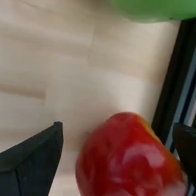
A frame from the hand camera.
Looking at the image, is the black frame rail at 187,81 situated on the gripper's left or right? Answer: The answer is right.
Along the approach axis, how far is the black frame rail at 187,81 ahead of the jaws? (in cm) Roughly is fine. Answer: 3 cm or so.
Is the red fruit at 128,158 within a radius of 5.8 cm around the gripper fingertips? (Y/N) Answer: Y
